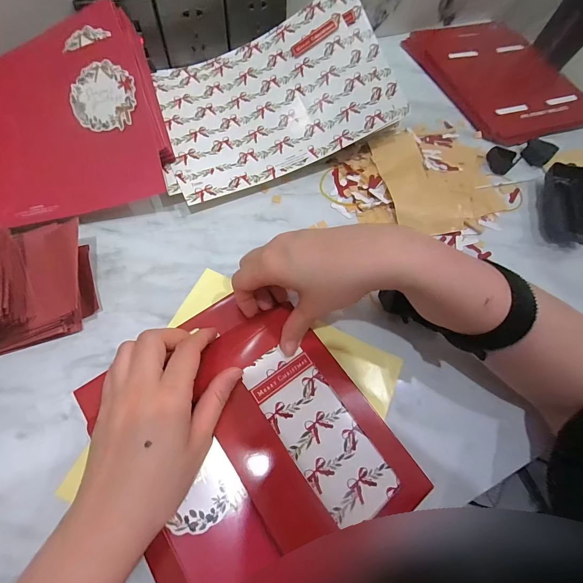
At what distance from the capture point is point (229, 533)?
224 mm

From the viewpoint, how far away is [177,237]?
0.330 m

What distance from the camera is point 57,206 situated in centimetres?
31.1

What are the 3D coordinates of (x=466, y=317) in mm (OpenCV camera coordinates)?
(124, 18, 220)

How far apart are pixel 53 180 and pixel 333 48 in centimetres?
34.6

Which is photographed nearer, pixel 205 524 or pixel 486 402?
pixel 205 524

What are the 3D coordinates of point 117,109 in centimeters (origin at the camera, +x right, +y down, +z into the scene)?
(-17.9, -18.7, 30.9)

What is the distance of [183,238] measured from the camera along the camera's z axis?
330mm

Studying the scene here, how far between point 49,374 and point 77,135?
23.8 cm

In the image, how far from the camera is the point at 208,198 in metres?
0.332

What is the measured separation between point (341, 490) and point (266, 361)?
113 millimetres

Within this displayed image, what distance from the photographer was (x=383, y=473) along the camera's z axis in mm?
252

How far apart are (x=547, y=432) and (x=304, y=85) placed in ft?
1.421

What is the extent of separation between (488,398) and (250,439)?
222mm

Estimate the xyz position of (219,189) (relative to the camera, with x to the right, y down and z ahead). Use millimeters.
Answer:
(-80, -113, 337)

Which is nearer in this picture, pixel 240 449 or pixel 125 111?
pixel 240 449

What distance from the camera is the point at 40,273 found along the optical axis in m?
0.280

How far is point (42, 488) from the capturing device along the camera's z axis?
23.8 centimetres

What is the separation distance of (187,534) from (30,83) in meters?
0.453

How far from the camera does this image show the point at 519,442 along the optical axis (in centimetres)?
28.3

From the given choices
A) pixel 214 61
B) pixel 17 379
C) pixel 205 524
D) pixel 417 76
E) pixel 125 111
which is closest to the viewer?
pixel 205 524

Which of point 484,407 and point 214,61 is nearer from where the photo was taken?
point 484,407

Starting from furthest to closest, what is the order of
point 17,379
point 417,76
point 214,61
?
point 417,76 → point 214,61 → point 17,379
